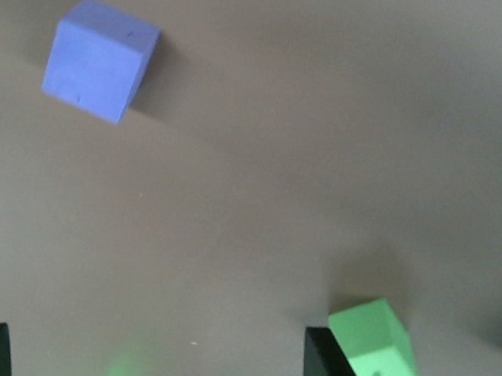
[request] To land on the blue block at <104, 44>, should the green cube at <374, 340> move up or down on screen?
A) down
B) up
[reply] B)
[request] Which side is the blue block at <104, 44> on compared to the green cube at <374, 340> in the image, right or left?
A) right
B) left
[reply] B)
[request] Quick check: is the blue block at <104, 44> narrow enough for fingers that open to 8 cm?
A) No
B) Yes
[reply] B)
